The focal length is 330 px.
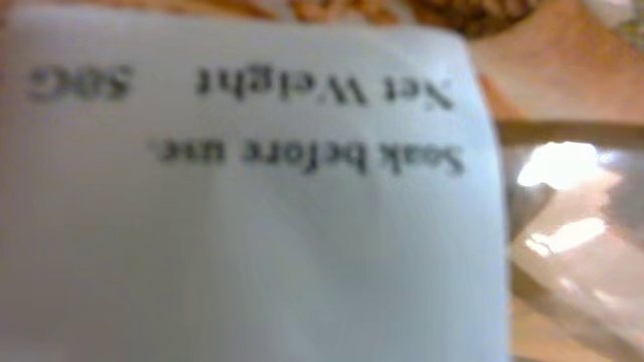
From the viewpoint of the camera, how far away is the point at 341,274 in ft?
0.193

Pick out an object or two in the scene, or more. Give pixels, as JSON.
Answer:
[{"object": "white-labelled packet", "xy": [253, 202]}]

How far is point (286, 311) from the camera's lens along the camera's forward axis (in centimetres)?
5.6
